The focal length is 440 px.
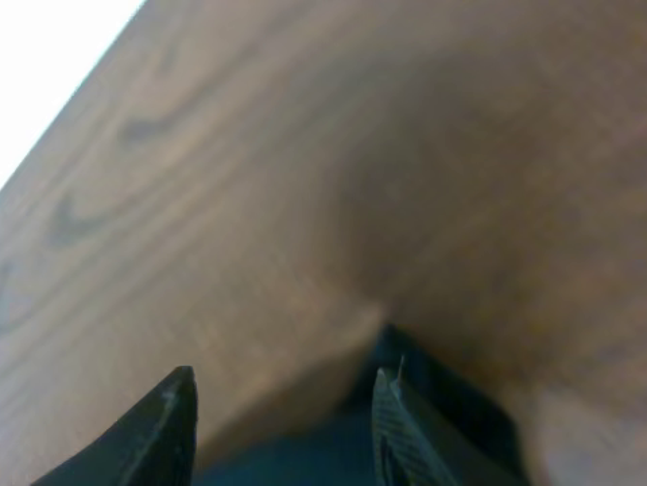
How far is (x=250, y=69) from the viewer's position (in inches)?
8.02

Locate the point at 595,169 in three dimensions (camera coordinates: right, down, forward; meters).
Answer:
(0.080, -0.022, 0.135)

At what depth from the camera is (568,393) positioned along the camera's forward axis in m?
0.129

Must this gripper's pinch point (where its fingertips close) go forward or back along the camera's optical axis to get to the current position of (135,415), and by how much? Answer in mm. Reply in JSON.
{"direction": "back", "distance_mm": 26}

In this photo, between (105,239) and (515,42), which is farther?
(105,239)

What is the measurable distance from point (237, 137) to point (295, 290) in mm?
79

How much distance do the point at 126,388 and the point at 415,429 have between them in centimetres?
18.4

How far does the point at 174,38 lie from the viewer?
0.764ft

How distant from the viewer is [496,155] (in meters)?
0.148

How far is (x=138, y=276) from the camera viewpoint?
21.8cm

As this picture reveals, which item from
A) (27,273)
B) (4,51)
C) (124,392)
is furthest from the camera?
(27,273)

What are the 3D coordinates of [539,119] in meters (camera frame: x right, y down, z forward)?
(0.068, -0.039, 0.144)

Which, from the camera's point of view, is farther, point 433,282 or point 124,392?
point 124,392

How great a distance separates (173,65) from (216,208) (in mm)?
91

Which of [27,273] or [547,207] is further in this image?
[27,273]

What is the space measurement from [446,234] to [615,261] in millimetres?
47

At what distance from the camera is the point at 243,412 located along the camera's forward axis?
0.177m

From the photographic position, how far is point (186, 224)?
0.681 feet

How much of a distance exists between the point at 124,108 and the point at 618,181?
23.7cm

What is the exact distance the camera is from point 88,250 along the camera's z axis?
24.0cm

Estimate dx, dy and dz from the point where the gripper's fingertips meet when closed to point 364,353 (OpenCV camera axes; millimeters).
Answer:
(23, 5, 63)

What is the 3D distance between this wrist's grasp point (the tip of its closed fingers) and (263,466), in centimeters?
9.2

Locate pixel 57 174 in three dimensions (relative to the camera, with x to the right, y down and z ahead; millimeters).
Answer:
(-171, -44, 266)

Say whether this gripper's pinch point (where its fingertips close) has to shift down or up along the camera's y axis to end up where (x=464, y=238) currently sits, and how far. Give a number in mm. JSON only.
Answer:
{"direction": "up", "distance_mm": 36}

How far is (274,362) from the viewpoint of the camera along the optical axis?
0.174 meters

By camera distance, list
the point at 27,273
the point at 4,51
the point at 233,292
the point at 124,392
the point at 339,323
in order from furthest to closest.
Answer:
1. the point at 27,273
2. the point at 4,51
3. the point at 124,392
4. the point at 233,292
5. the point at 339,323

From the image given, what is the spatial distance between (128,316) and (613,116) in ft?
0.707
